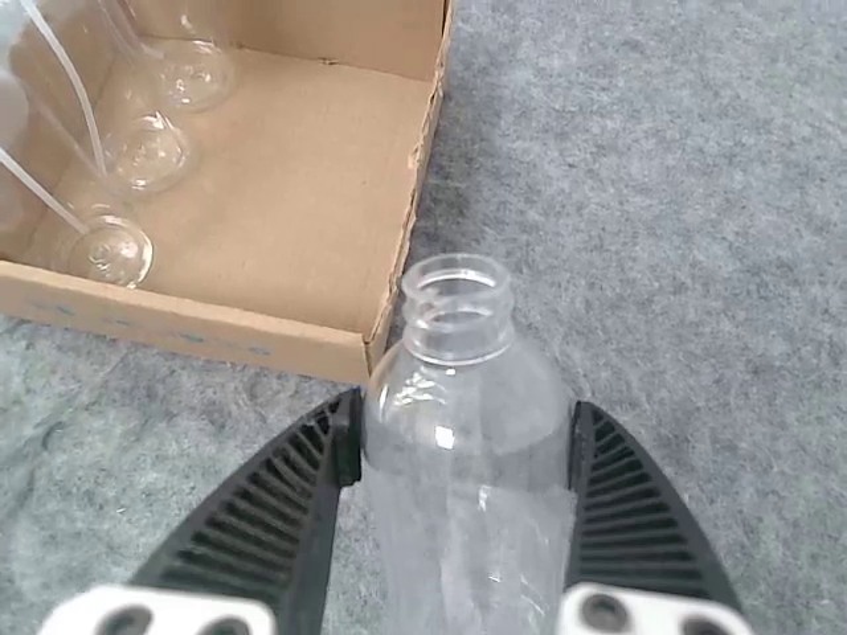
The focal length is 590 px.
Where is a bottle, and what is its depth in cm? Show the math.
Pixel: (469, 406)
Endpoints: (364, 444), (567, 444)
Size in the image = 567 - 364 = 203 px
True size: about 4.4 cm
Depth = focal length * true size / size in the image = 590 * 4.4 / 203 = 12.8 cm
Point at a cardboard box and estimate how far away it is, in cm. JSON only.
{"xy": [281, 238], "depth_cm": 27.2}
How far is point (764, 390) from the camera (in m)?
0.252
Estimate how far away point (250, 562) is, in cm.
8.6
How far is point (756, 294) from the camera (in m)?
0.273
